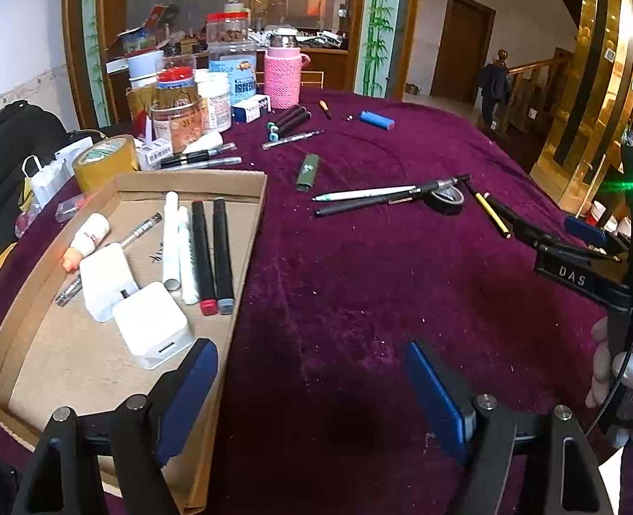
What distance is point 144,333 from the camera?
0.159m

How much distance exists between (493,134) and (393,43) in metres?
2.194

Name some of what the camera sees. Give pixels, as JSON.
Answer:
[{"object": "cardboard tray", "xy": [248, 248]}]

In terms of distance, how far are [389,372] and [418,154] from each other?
39.7cm

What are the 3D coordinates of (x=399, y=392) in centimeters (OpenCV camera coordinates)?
(5.8, 9.4, 18.0)

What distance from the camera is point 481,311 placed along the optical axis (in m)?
0.235

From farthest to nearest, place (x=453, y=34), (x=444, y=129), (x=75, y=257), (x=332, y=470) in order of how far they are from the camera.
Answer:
(x=453, y=34) → (x=444, y=129) → (x=75, y=257) → (x=332, y=470)

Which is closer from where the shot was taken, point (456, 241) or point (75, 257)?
point (75, 257)

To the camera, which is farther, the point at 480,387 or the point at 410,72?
the point at 410,72

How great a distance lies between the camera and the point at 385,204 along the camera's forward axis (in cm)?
33.8

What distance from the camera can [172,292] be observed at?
0.211 m

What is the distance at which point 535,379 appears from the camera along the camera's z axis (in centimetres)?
18.3

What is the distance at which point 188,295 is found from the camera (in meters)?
0.205

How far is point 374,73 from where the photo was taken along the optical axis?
1.250 metres

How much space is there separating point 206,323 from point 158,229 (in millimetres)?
137

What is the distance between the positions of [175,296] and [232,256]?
0.209 feet

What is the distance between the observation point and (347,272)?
257 mm

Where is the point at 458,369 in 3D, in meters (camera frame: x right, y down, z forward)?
(0.111, 0.087, 0.193)
